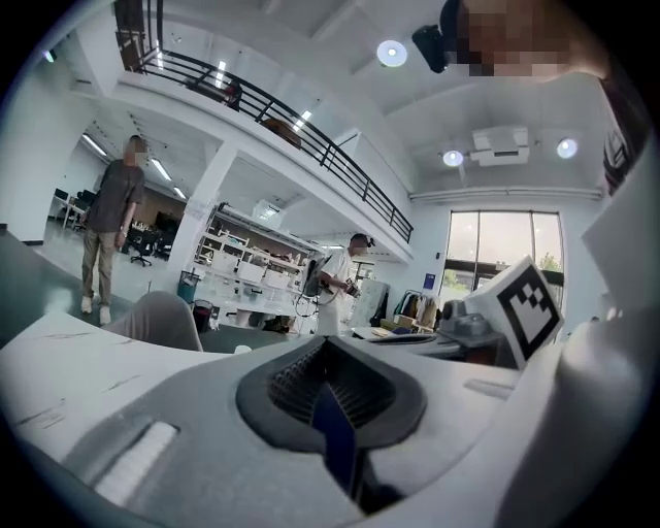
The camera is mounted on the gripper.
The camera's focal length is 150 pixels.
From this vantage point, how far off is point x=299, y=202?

2.98 meters.

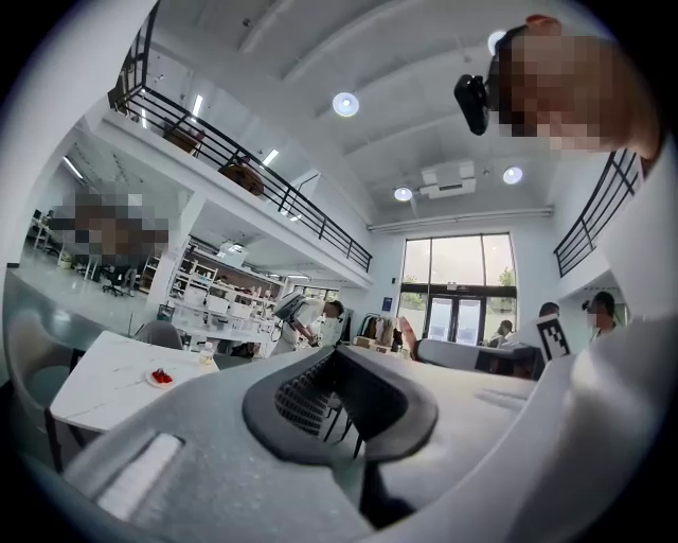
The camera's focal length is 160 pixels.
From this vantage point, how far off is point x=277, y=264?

5.72 meters.

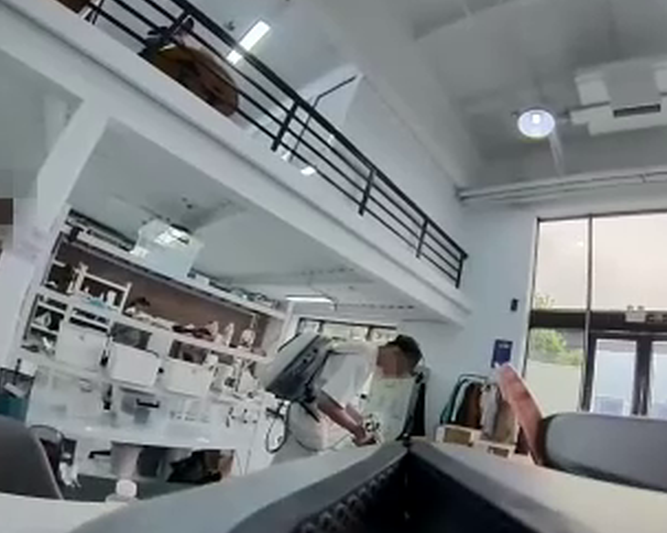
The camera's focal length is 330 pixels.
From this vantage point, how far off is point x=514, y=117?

4.70 meters.

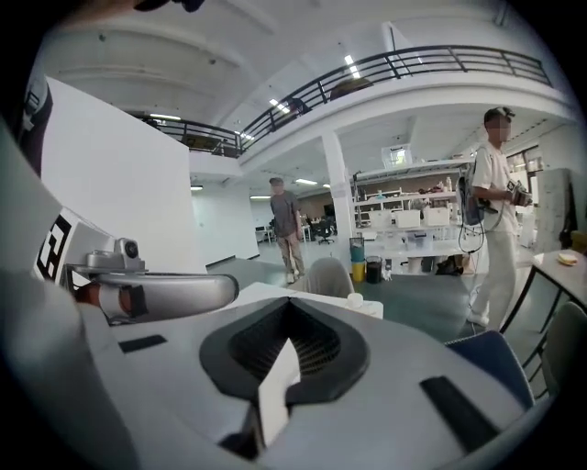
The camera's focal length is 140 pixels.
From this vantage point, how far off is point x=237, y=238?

4.61 meters.

